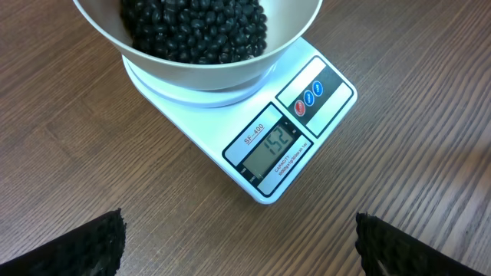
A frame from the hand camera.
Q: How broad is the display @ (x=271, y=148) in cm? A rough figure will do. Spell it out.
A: Two centimetres.
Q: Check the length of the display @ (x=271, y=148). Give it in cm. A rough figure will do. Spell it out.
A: Five centimetres.
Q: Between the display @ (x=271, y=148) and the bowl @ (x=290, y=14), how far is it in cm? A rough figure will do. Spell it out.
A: Eleven centimetres.
